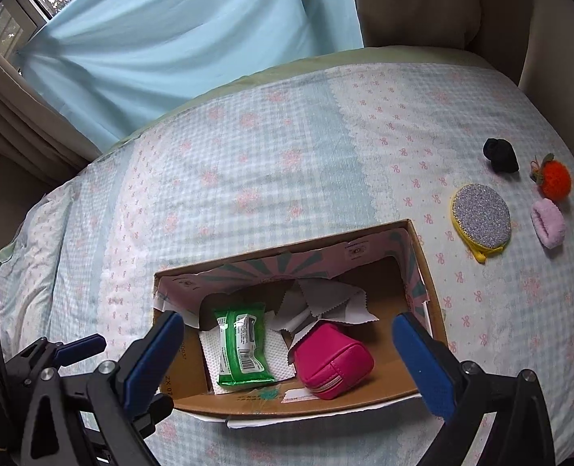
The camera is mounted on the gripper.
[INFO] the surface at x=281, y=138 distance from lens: 17.5 inches.
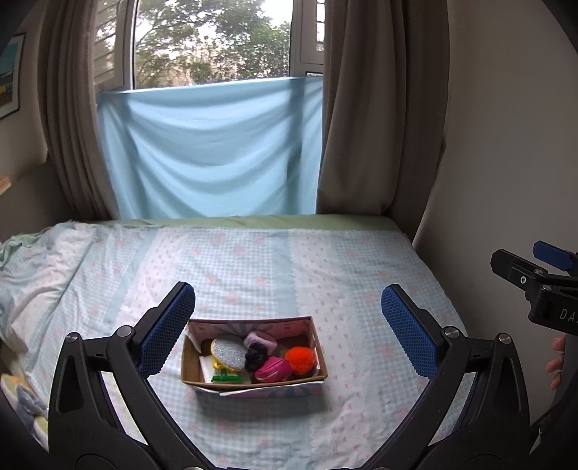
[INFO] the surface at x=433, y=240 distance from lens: 38.1 inches.
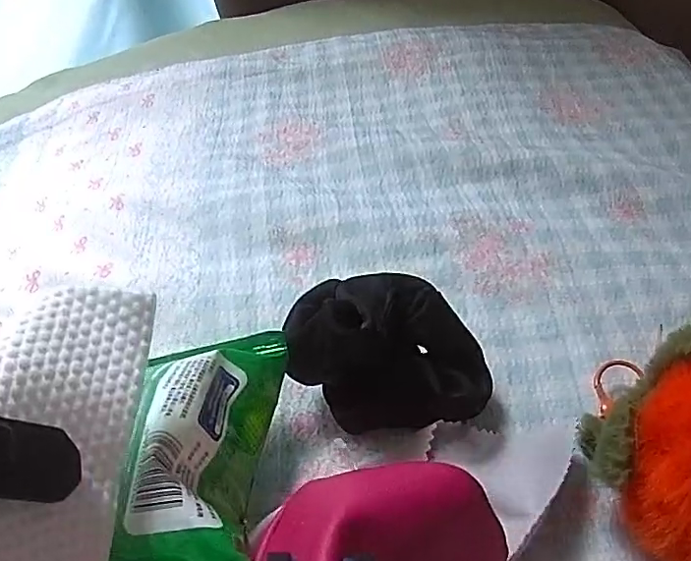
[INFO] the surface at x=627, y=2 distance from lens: 20.7 inches.
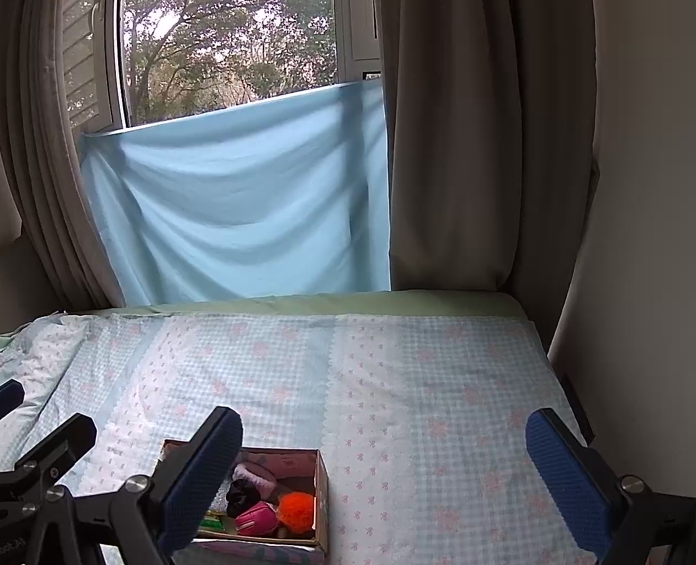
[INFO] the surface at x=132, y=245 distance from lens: 49.5 inches.
